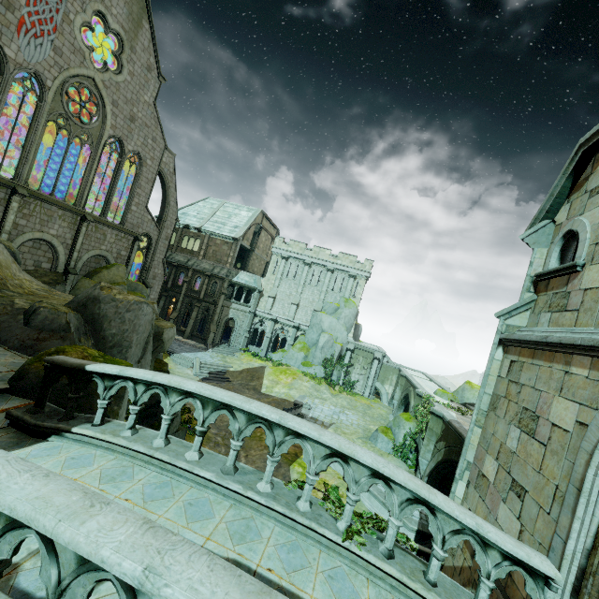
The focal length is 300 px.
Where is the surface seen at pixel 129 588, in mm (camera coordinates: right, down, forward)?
(-1085, 1844, 1913)

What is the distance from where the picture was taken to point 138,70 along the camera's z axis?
25.2 m

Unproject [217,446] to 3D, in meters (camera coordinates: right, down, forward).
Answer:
(-5.21, 9.37, 19.05)

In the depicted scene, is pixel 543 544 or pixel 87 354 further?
pixel 87 354

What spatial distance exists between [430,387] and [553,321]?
2503 centimetres

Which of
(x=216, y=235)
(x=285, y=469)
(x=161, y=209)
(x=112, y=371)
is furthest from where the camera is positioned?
(x=216, y=235)

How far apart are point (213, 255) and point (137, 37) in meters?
22.6

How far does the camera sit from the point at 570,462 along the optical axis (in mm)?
4633

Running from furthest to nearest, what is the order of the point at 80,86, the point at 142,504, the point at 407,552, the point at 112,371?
the point at 80,86
the point at 112,371
the point at 407,552
the point at 142,504

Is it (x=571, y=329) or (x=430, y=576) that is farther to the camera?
(x=571, y=329)

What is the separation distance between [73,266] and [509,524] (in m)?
29.5

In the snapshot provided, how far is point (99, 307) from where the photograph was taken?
10.7 m

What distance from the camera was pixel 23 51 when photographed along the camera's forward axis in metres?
17.9

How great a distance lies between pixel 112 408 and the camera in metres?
7.45

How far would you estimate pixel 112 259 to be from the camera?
2756 centimetres

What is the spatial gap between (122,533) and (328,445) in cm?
314

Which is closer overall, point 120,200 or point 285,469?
point 285,469

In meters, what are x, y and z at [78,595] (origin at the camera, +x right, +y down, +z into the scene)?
(-1.49, 1.99, 2.01)

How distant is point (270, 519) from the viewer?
4.58 metres

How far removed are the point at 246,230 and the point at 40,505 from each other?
41.9 m

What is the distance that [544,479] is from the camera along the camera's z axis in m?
5.06

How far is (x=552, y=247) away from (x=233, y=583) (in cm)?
896

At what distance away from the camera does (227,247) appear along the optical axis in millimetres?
40688
